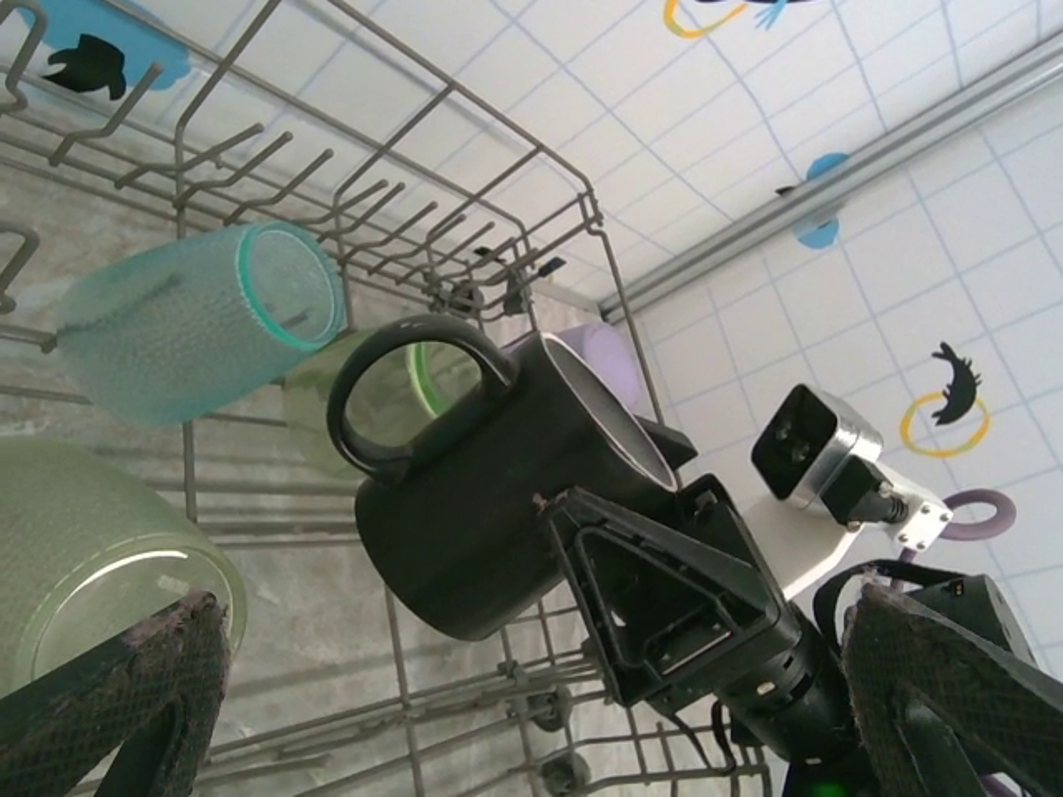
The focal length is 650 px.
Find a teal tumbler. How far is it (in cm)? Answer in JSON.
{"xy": [191, 324], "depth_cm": 24.6}
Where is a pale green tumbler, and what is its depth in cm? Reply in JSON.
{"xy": [83, 557], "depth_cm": 16.4}
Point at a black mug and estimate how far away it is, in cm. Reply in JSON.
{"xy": [482, 498], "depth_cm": 22.2}
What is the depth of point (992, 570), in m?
0.626
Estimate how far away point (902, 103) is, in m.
0.652
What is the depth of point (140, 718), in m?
0.076
